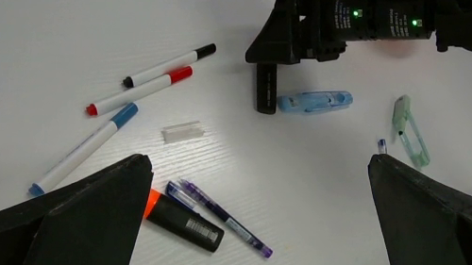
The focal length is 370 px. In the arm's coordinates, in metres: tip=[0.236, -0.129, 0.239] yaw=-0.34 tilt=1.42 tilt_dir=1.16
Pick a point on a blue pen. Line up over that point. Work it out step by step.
Blue pen: pixel (56, 175)
Where the gripper would land: (160, 254)
Error right in the picture ≈ -0.099 m
Error up in the picture ≈ 0.057 m
Picture right, in the arm's axes = (cos(yaw), sin(yaw)) = (cos(-0.34), sin(-0.34)) = (0.943, -0.333)
Picture up, in the arm's axes = (-sin(yaw), cos(yaw)) = (0.333, 0.943)
Move = error right × picture right + error up × picture up = -0.099 × (0.943, -0.333) + 0.057 × (0.333, 0.943) = (-0.074, 0.087) m
New position = tip + move = (0.236, -0.129) + (-0.074, 0.087) = (0.162, -0.042) m
Length of the move = √((-0.074)² + 0.087²) = 0.114 m
Lined up before the move (within 0.02 m)? 0.114 ≥ 0.02, so no
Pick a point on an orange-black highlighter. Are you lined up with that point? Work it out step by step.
Orange-black highlighter: pixel (167, 213)
Where the gripper would land: (160, 254)
Error right in the picture ≈ 0.000 m
Error up in the picture ≈ 0.034 m
Picture right, in the arm's axes = (cos(yaw), sin(yaw)) = (cos(-0.34), sin(-0.34)) = (0.943, -0.333)
Picture up, in the arm's axes = (-sin(yaw), cos(yaw)) = (0.333, 0.943)
Move = error right × picture right + error up × picture up = 0.000 × (0.943, -0.333) + 0.034 × (0.333, 0.943) = (0.011, 0.032) m
New position = tip + move = (0.236, -0.129) + (0.011, 0.032) = (0.247, -0.097) m
Length of the move = √(0.011² + 0.032²) = 0.034 m
Lined up (within 0.02 m)? 0.034 ≥ 0.02, so no
